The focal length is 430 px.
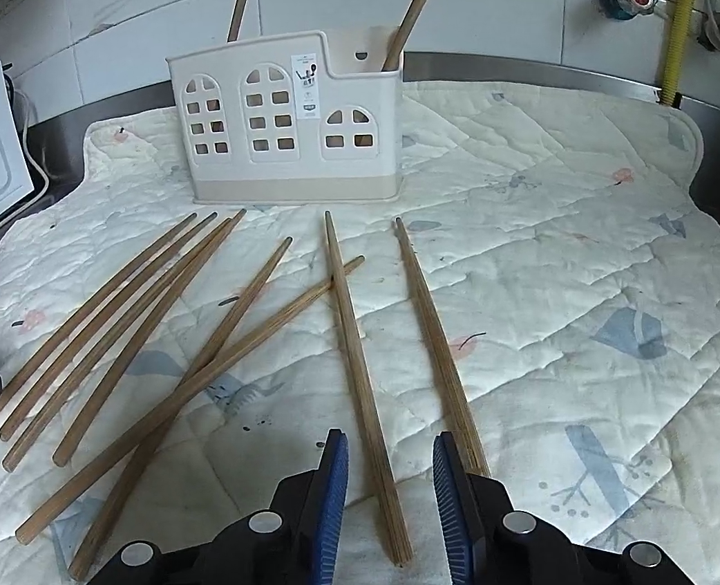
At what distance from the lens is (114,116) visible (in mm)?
501

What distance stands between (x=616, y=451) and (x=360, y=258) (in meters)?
0.180

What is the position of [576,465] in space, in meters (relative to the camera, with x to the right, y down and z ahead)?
(0.082, 0.064, 0.136)

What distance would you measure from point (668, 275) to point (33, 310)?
461mm

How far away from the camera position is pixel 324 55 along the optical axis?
27.4 cm

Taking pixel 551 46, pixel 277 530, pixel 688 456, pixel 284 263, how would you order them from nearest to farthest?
1. pixel 277 530
2. pixel 688 456
3. pixel 284 263
4. pixel 551 46

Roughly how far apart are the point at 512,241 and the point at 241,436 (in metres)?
0.213

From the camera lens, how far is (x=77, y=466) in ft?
0.495

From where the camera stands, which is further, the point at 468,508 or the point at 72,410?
the point at 72,410

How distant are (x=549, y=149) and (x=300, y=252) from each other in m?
0.283

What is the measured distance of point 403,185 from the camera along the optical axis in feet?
1.206

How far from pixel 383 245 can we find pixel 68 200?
459 millimetres

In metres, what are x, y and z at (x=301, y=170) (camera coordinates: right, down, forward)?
(-0.048, -0.099, 0.334)

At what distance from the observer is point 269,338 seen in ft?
0.693

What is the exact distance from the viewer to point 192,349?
0.686 ft

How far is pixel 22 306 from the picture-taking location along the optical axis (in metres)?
0.264

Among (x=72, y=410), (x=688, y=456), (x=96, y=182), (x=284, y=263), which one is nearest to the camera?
(x=688, y=456)

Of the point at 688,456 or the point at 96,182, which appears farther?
the point at 96,182

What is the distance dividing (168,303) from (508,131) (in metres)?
0.346

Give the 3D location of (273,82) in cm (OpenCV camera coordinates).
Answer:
(-6.7, -16.1, 29.2)

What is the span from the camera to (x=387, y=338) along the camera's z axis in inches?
8.05

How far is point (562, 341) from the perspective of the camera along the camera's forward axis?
0.193 meters

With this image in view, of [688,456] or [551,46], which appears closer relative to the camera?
[688,456]
